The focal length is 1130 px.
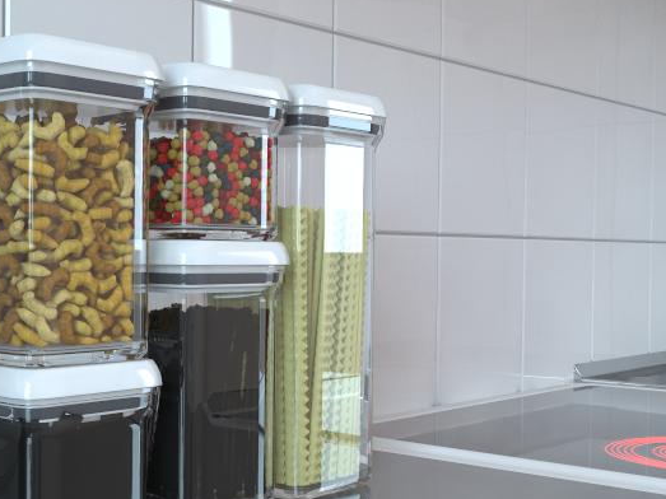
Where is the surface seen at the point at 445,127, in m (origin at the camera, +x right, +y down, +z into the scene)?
(0.12, -0.13, 1.22)

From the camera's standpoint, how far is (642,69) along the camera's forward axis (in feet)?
5.34

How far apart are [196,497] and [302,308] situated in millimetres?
140

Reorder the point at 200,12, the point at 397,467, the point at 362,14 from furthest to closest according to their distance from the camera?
1. the point at 362,14
2. the point at 200,12
3. the point at 397,467

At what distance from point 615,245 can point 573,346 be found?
18cm

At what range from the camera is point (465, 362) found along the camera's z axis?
4.13 feet

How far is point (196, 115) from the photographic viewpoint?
2.04ft

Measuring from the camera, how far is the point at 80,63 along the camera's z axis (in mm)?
551

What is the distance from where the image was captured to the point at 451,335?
1.24m

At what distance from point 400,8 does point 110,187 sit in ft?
2.11

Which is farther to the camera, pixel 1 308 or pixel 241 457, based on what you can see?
pixel 241 457

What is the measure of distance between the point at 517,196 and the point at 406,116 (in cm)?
24

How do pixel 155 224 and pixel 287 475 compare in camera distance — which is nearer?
pixel 155 224

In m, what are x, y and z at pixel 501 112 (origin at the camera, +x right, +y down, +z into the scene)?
(0.19, -0.16, 1.32)

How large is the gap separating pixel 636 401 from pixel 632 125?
0.50m

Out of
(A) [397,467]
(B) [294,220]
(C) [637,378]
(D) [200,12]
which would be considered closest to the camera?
(B) [294,220]

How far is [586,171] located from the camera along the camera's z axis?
1.49 meters

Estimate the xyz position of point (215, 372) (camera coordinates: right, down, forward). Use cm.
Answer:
(-7, 7, 64)

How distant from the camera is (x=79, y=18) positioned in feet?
2.70

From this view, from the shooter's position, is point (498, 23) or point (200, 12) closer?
point (200, 12)

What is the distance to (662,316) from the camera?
5.58ft

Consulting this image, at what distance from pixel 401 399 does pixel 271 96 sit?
1.85 feet

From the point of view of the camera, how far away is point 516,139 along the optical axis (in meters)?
1.35
